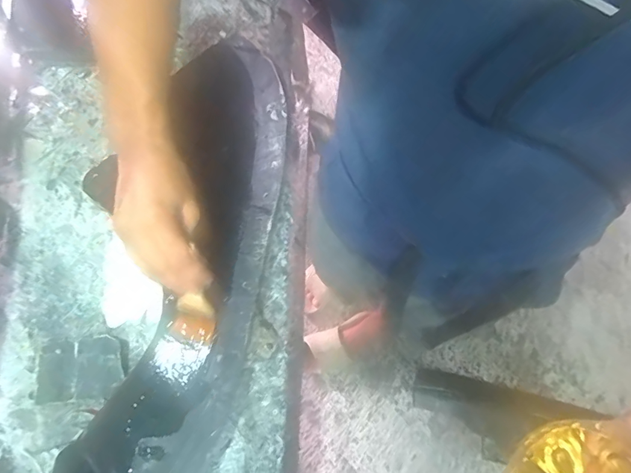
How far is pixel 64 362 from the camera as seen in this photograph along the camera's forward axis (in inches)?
18.83

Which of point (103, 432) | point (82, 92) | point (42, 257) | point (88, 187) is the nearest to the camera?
point (103, 432)

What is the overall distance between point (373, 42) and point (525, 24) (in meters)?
0.103

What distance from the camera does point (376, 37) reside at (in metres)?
0.271

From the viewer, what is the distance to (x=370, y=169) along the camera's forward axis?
378 mm

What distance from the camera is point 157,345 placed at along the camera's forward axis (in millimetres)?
444

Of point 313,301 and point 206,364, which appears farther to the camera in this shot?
point 313,301

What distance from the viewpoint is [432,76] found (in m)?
0.262

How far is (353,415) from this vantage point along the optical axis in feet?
3.751

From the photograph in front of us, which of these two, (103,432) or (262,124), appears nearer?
(103,432)

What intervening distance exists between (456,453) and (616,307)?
68.7 centimetres

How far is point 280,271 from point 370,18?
1.135ft

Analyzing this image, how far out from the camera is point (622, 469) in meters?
0.268

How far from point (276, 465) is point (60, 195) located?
1.487 feet

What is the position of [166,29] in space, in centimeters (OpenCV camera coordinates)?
(-13.4, -18.6, 35.3)

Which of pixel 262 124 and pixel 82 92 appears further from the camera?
pixel 82 92

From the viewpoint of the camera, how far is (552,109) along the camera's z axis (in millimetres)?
228

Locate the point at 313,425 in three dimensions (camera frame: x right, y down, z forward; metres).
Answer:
(-0.004, 0.542, 1.130)

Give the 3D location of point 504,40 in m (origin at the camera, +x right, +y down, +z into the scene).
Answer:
(0.105, -0.109, 0.218)

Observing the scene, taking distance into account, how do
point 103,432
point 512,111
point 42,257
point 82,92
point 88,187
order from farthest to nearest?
point 82,92
point 42,257
point 88,187
point 103,432
point 512,111

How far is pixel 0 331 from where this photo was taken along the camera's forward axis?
49.7 cm

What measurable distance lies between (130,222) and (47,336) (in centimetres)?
28.0

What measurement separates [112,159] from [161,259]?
0.708 feet
